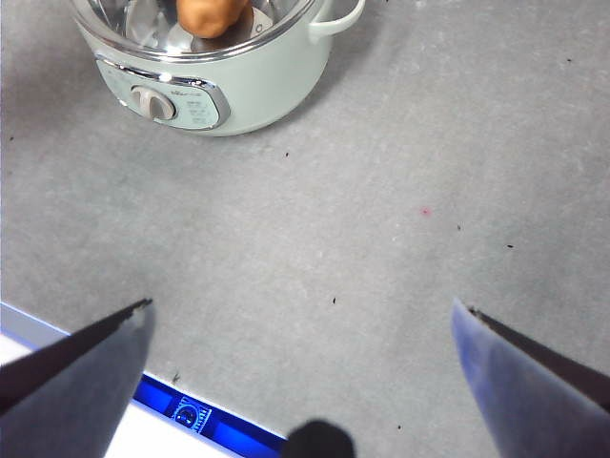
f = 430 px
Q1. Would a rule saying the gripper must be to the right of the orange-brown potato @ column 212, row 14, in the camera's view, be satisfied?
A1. yes

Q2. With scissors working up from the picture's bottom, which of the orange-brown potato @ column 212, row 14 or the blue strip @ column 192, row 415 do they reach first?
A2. the blue strip

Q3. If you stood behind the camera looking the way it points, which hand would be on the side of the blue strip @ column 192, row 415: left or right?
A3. left

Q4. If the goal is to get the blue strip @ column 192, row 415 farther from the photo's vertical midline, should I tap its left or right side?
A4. right

